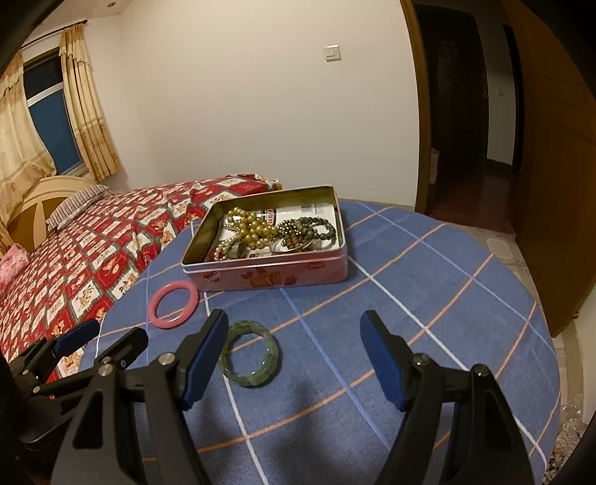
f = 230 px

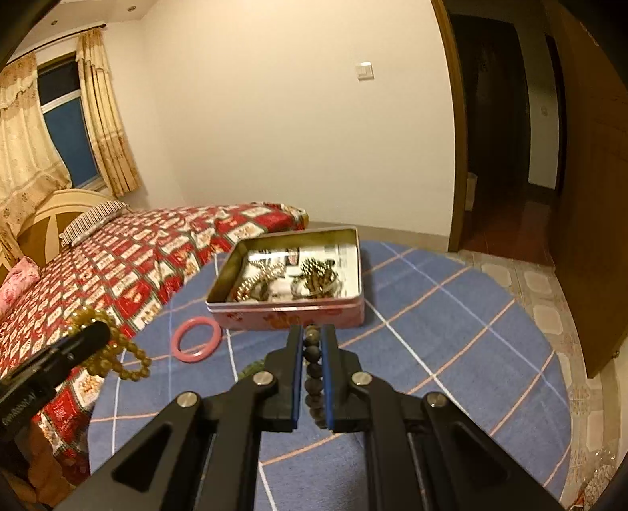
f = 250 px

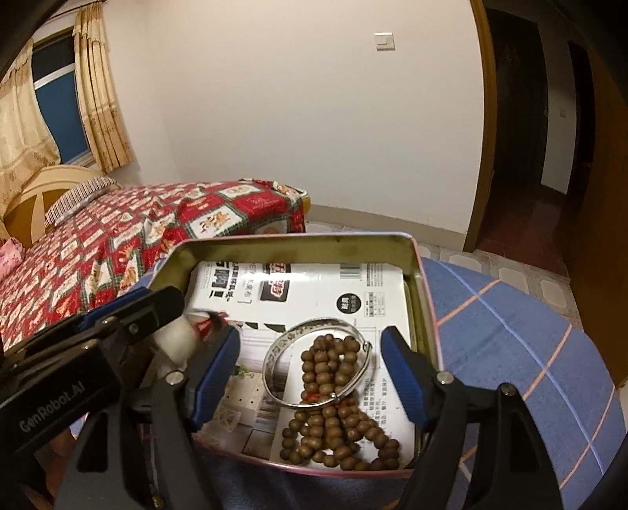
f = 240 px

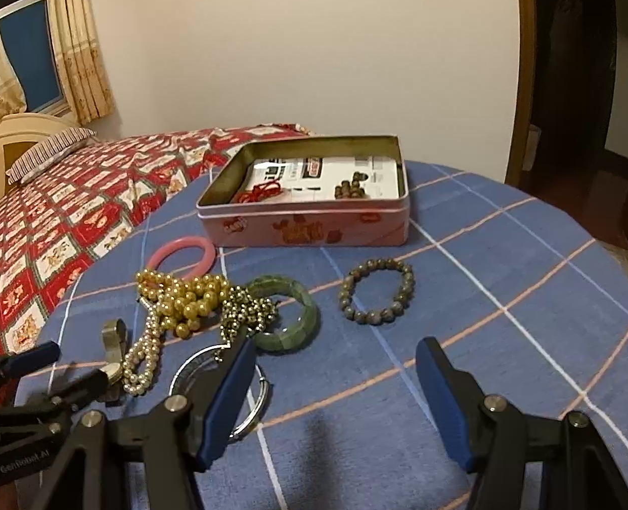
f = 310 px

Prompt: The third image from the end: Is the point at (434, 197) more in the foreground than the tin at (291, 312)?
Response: No

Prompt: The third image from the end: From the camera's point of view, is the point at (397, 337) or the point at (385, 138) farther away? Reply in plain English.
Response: The point at (385, 138) is farther.

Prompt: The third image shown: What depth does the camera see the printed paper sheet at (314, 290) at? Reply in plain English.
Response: About 0.191 meters from the camera.

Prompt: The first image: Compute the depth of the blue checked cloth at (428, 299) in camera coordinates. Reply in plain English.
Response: Depth: 0.201 meters.

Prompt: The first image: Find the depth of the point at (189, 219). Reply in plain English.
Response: Around 0.457 meters.

